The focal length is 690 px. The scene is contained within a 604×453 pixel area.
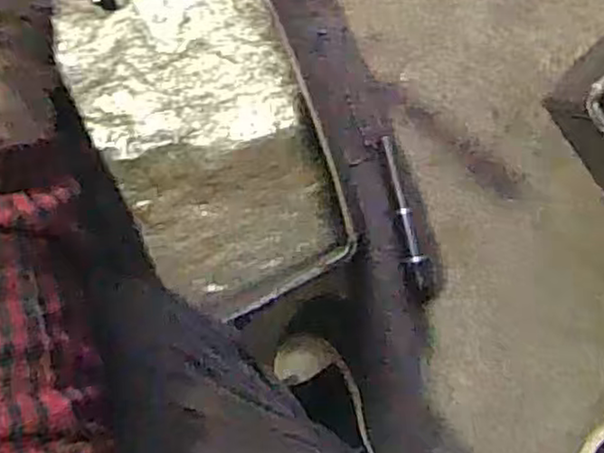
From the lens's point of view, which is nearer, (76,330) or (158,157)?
(76,330)

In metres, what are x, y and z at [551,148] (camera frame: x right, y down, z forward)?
(0.294, -0.092, 0.803)

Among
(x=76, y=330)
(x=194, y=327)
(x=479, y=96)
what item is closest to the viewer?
(x=76, y=330)

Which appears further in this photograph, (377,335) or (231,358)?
(377,335)

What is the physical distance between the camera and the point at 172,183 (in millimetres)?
874

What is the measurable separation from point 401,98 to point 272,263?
256 mm

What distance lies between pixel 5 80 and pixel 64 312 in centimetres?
13.3

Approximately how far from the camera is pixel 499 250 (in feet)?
2.742

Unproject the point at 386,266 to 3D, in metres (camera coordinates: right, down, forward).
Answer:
(0.105, 0.049, 0.848)

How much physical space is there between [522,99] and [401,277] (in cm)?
25.7

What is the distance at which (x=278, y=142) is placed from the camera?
0.845 metres

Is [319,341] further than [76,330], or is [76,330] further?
[319,341]

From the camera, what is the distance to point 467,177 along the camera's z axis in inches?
32.59

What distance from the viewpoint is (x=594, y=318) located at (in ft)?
2.728

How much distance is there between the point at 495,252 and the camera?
0.837 meters

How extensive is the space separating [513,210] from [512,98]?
0.438ft

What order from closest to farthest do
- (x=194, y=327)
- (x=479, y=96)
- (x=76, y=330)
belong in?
(x=76, y=330) → (x=194, y=327) → (x=479, y=96)

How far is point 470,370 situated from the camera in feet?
2.812

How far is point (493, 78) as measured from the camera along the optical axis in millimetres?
808

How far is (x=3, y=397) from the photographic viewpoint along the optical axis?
0.381 meters

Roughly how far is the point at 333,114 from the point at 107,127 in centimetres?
28.6

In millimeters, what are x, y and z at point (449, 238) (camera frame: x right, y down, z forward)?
(181, 14, 838)

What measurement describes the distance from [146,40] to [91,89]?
9.3 centimetres
